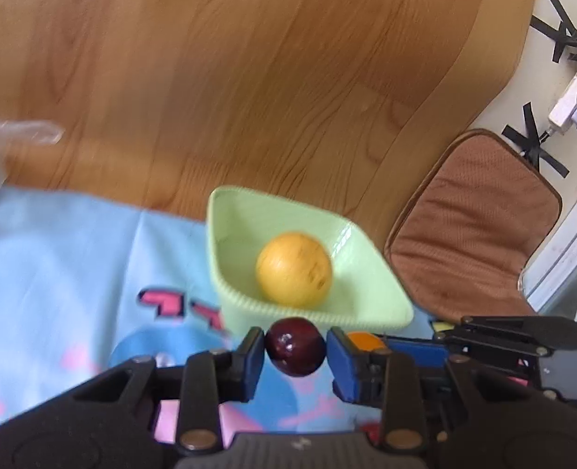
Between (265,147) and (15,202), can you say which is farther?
(265,147)

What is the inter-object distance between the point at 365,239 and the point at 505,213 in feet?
1.009

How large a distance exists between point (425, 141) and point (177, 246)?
0.330m

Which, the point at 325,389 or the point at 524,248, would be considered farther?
the point at 524,248

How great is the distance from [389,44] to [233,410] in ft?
1.193

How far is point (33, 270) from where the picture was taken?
0.215 meters

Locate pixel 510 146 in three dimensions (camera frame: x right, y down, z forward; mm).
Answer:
(330, -137, 433)

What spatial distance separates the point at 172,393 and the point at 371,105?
14.44 inches

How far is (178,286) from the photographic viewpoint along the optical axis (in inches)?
10.70

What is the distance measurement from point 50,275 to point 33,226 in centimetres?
6.7

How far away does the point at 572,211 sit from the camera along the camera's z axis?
566 millimetres

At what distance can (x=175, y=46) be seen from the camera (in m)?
0.296

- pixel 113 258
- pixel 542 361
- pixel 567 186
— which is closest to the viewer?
pixel 542 361

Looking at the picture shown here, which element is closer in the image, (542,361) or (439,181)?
(542,361)

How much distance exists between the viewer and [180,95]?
0.331 m

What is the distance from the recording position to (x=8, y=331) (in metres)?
0.167

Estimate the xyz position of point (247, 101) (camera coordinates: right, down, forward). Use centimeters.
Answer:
(-4.4, -14.1, 34.9)

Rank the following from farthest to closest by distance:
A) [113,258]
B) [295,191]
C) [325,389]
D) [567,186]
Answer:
[567,186], [295,191], [113,258], [325,389]

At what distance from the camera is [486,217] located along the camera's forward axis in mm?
495

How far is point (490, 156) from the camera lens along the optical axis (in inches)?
16.97

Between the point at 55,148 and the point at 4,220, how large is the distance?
4.49 inches

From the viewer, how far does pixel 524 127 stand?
1.411 ft

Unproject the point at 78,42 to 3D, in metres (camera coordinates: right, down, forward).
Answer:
(-0.217, -0.201, 0.269)
